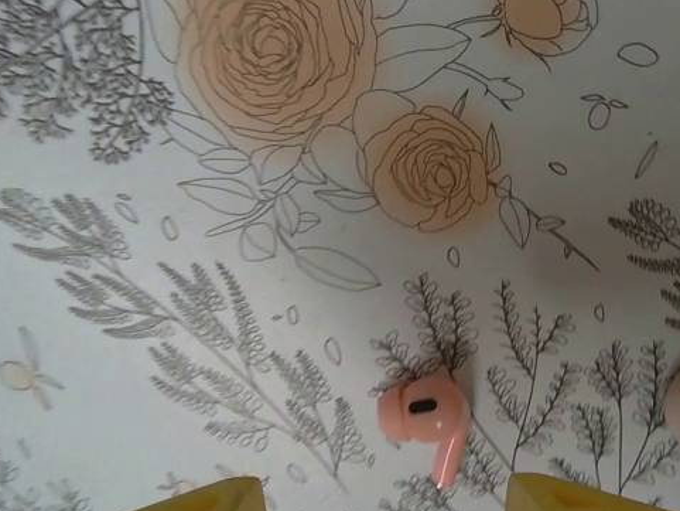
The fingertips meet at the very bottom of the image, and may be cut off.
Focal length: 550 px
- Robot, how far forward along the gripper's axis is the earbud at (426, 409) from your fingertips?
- 0.032 m
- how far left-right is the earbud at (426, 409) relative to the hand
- 0.010 m right
